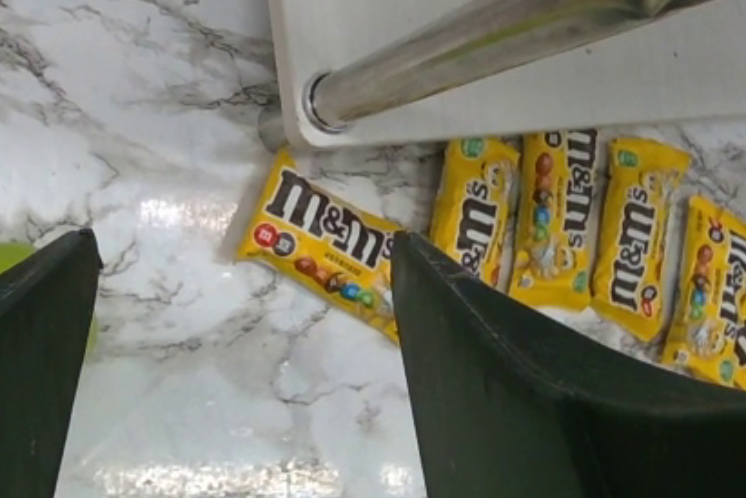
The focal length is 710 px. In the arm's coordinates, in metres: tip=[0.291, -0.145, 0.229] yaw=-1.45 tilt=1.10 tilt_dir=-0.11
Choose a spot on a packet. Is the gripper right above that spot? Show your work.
Packet: at (471, 211)
Going straight down, the gripper lands at: (72, 269)
Gap right in the image ≈ 0.215 m
Gap up in the image ≈ 0.034 m
Image right, in the arm's axes = (cos(yaw), sin(yaw)) = (cos(-1.45), sin(-1.45)) = (0.121, -0.993)
Image up, in the arm's axes = (-sin(yaw), cos(yaw)) = (0.993, 0.121)
Move = gap right × image right + gap up × image up = 0.215 × (0.121, -0.993) + 0.034 × (0.993, 0.121) = (0.060, -0.209) m
Goal = tip + move = (0.291, -0.145) + (0.060, -0.209) = (0.351, -0.354) m
Length of the move = √(0.060² + (-0.209)²) = 0.217 m
Lined up (within 0.02 m)? 0.217 ≥ 0.02, so no
